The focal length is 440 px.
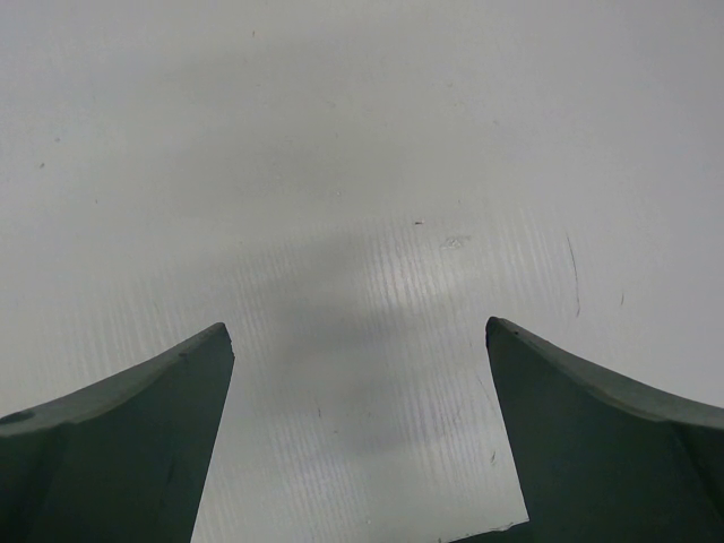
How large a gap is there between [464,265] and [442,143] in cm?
7.5

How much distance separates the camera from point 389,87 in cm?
26.6

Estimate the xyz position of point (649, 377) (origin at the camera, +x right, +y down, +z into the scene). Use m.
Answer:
(0.168, 0.058, 0.253)

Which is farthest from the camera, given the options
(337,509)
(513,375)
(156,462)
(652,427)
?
(337,509)

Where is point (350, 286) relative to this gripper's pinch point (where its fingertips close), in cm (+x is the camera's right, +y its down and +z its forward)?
(-0.6, -1.2, 10.8)

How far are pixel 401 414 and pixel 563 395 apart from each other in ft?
0.558

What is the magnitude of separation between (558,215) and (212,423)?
0.730 ft

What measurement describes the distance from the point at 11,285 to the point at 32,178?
65mm

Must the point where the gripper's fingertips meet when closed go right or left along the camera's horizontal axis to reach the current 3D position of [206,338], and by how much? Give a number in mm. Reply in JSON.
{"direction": "left", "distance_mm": 44}

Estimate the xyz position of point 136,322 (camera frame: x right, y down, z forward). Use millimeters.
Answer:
(-134, 27, 260)

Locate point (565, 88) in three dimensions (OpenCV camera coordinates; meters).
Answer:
(0.125, -0.116, 0.268)

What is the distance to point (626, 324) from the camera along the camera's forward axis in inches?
10.10

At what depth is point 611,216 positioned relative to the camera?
0.262 m

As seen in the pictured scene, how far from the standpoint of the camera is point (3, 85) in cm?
26.6

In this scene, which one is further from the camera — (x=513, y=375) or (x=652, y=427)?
(x=513, y=375)

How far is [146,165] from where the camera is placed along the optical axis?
268 mm

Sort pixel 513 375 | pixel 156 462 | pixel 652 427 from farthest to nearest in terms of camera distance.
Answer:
pixel 513 375 > pixel 156 462 > pixel 652 427

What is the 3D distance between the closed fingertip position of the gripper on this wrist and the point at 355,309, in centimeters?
10.7

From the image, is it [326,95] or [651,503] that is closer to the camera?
[651,503]

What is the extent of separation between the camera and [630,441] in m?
0.070

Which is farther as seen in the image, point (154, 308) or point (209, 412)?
point (154, 308)

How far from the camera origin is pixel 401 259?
0.846ft

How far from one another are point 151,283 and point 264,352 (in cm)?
8.1

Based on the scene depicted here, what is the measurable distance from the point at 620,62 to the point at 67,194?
350mm

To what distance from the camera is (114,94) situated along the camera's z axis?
27.0cm

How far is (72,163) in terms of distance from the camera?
0.870 ft

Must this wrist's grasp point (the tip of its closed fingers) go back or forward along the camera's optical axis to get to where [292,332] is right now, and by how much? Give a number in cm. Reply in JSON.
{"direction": "forward", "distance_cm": 10.6}
